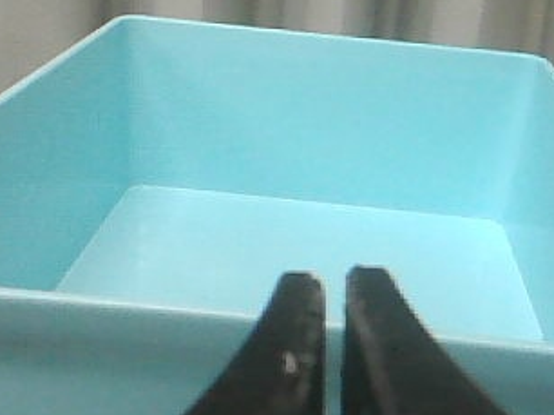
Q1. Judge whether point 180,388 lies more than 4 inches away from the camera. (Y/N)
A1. Y

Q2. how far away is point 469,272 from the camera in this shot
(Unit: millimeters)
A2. Maybe 455 millimeters.

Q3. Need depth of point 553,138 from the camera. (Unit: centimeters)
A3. Somewhere near 42.2 centimeters.

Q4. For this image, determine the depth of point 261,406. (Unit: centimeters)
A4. The camera is 7.9 centimeters from point 261,406.

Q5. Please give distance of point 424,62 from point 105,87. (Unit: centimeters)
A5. Just about 17.1 centimeters.

